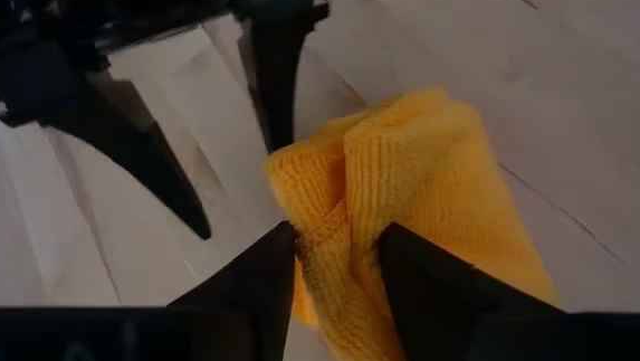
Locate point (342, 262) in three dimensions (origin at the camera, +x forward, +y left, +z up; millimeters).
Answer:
(107, -6, -24)

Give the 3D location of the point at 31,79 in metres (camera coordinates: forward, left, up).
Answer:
(0.101, 0.083, 0.029)

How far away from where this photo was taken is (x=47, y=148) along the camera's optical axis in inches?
10.19

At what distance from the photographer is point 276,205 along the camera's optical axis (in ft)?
0.638

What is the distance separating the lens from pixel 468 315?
6.2cm

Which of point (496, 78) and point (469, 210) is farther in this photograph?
point (496, 78)

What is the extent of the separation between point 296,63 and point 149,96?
0.156 metres

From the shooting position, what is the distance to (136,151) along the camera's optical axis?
0.413 feet

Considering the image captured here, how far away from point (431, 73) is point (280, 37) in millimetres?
99

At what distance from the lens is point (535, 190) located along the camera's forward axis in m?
0.162

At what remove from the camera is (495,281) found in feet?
0.229

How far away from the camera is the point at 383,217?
0.334ft

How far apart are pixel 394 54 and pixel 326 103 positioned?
46 millimetres

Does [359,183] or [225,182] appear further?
[225,182]

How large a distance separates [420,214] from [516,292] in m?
0.046

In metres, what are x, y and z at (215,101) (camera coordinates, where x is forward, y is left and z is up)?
(0.225, 0.066, 0.050)

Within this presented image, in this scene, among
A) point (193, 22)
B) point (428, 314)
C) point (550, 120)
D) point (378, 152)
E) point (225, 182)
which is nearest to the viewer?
point (428, 314)

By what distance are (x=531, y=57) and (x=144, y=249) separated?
23.3 cm

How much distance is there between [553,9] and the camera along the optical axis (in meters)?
0.180

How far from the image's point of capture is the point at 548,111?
0.168 metres

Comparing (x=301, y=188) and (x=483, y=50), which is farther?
(x=483, y=50)

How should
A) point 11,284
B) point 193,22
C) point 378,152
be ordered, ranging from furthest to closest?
point 11,284 → point 193,22 → point 378,152

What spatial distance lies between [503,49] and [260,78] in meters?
0.128
